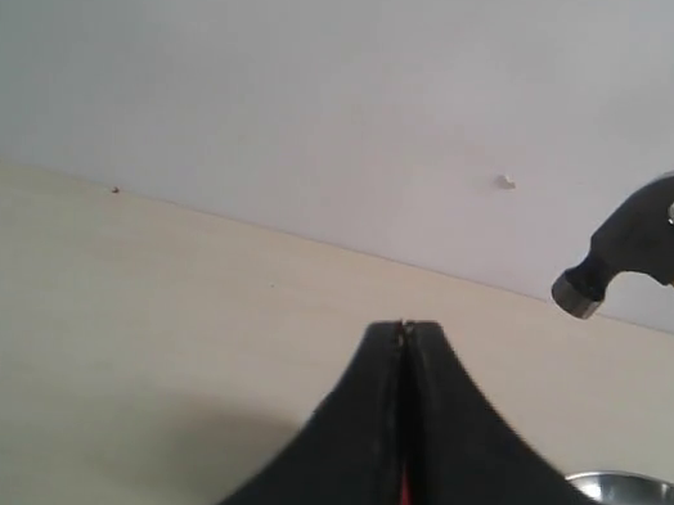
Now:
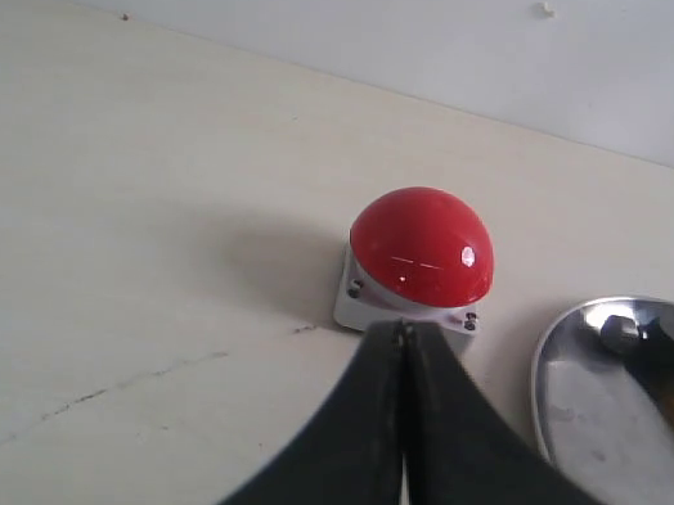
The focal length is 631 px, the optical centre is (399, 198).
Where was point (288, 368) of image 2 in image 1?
out of view
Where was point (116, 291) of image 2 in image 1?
[79, 483]
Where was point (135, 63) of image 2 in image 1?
[120, 236]
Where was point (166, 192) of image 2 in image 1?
[138, 370]
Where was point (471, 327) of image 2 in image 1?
out of view
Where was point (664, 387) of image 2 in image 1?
out of view
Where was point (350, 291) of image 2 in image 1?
hidden
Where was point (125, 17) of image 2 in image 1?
[115, 190]
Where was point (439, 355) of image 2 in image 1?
on the gripper
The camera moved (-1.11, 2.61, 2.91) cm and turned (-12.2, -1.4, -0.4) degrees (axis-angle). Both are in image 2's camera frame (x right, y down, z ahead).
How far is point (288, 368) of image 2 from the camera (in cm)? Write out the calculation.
In image 1: out of view, so can't triangulate
Depth by eye ≈ 34.5 cm
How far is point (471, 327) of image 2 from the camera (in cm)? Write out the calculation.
In image 1: out of view, so can't triangulate
Depth by eye ≈ 37.2 cm
